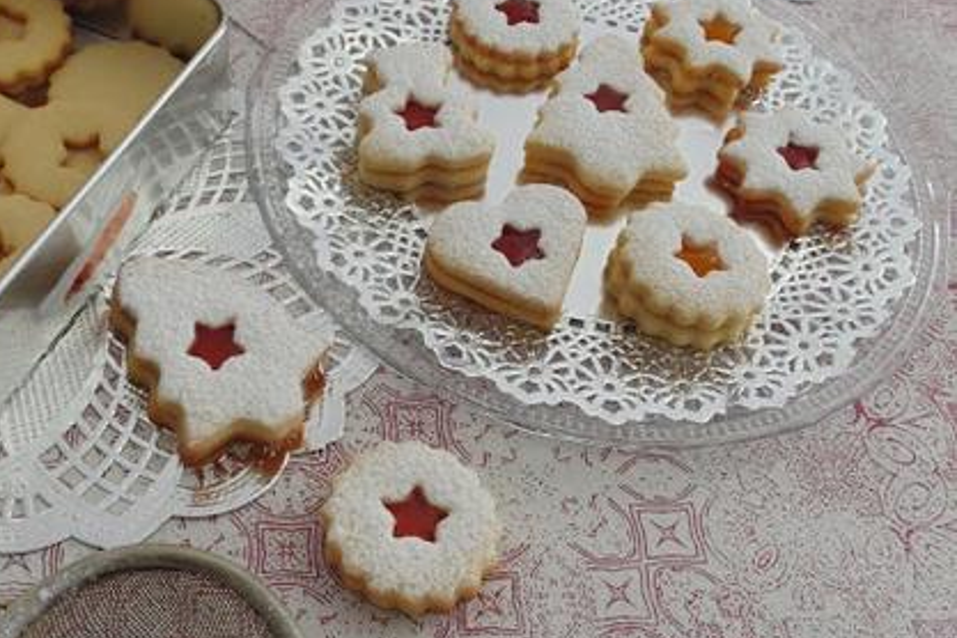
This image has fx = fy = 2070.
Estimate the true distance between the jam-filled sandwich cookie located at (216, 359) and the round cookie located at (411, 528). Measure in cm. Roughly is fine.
8cm
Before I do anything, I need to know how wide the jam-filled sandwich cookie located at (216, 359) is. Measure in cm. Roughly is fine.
5cm
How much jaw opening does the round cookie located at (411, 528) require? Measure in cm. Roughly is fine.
5cm
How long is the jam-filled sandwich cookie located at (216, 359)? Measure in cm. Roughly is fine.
7cm
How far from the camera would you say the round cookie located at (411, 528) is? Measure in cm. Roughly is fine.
57cm
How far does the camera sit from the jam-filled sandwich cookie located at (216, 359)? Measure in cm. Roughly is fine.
59cm
